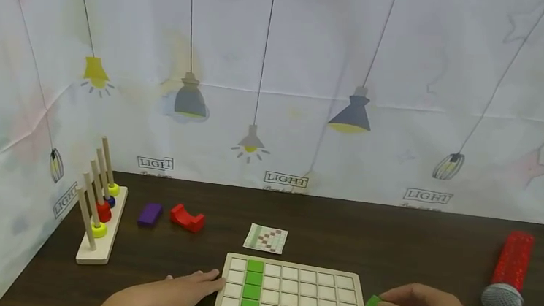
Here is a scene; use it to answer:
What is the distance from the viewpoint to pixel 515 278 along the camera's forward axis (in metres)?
0.60

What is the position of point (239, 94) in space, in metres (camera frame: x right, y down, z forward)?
(-0.061, -0.117, 0.675)

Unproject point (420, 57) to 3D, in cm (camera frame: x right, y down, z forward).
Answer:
(22.4, -16.0, 62.3)

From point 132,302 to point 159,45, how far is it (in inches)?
18.77

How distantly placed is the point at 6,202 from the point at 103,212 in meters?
0.19

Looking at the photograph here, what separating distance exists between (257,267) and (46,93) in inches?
17.69

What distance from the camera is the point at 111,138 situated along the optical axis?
0.76 metres

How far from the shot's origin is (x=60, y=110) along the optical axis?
1.942ft

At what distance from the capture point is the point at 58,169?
60.0cm

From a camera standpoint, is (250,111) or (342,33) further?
(250,111)

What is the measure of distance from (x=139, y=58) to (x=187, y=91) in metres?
0.11

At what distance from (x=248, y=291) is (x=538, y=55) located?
1.918 feet

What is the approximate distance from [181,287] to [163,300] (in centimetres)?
4.5

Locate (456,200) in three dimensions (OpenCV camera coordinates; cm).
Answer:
(37.1, 11.0, 79.0)

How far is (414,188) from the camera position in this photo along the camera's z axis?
2.547ft

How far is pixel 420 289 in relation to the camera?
467 millimetres

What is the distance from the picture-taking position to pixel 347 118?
0.69 m

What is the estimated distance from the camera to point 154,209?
0.67 metres

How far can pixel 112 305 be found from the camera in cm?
36.9
